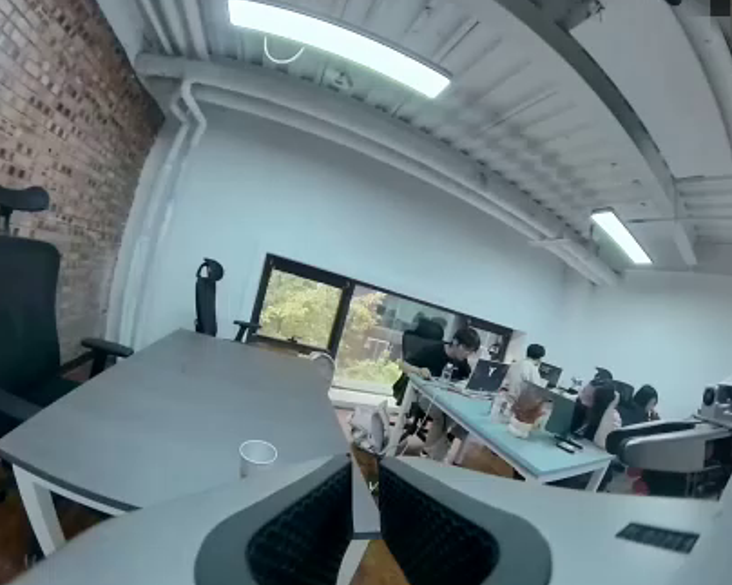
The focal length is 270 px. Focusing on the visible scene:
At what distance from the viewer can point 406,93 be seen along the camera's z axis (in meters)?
2.145

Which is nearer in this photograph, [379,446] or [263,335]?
[379,446]

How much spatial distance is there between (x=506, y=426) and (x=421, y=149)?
2.111 metres

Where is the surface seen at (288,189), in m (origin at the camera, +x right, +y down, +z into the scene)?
(-0.731, -0.993, 2.506)

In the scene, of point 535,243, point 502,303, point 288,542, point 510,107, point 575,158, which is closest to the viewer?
point 288,542

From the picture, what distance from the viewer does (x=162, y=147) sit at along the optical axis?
202.0cm

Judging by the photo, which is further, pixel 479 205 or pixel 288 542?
pixel 479 205

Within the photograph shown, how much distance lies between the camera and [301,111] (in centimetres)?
185.3

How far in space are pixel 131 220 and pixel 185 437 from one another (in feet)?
7.871

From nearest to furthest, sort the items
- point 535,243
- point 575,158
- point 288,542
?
point 288,542
point 575,158
point 535,243

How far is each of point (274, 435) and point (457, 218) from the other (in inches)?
123.04

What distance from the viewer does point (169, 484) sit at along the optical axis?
0.374 meters

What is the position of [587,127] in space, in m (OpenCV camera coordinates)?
(1.810, -1.403, 1.718)

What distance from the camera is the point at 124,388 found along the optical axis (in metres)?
0.607

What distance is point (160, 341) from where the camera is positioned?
1053mm

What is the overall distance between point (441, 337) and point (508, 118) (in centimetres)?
213.0

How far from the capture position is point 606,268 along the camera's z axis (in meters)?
3.118

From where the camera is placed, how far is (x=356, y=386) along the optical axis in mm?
3065

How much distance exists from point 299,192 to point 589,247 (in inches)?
150.77

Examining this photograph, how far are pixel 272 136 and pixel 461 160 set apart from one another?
5.779ft

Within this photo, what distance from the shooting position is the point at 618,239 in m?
2.075

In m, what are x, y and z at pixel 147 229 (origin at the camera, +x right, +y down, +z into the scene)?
(-1.772, -0.546, 1.880)

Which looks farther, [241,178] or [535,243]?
[535,243]
